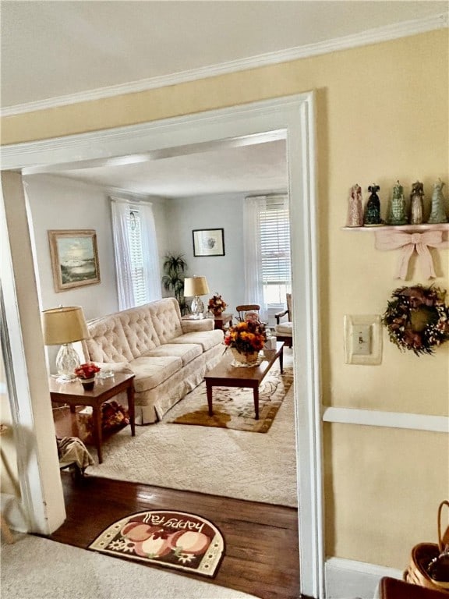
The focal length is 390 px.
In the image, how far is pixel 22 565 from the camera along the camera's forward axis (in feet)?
7.01

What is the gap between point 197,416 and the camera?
3922mm

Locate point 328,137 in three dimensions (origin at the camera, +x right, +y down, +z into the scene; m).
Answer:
(0.43, -0.67, 1.59)

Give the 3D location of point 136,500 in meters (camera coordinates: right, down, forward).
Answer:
(-0.61, 1.39, 2.69)

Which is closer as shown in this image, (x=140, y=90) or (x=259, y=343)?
(x=140, y=90)

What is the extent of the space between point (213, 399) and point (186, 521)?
77.8 inches

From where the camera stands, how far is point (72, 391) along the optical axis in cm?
314

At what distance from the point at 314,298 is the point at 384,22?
41.5 inches

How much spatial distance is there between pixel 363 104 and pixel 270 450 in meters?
2.62

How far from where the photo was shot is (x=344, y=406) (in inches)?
67.4

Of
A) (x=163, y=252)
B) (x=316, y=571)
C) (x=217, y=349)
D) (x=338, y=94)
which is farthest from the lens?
(x=163, y=252)

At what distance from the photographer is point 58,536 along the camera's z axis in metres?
2.36

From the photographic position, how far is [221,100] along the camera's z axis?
1.69 meters

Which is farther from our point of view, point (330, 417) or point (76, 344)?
point (76, 344)

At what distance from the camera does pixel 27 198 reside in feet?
13.0

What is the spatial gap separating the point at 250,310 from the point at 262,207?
1.82 meters

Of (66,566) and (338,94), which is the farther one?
(66,566)

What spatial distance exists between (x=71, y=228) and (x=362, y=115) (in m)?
3.88

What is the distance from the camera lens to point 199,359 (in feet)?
16.1

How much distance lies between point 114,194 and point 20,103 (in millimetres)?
3595

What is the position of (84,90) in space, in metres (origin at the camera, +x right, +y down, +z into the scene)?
(-0.67, -1.00, 1.85)

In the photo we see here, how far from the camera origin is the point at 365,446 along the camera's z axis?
171 cm

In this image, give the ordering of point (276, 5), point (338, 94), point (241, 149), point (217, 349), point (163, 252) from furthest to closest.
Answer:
point (163, 252) → point (217, 349) → point (241, 149) → point (338, 94) → point (276, 5)
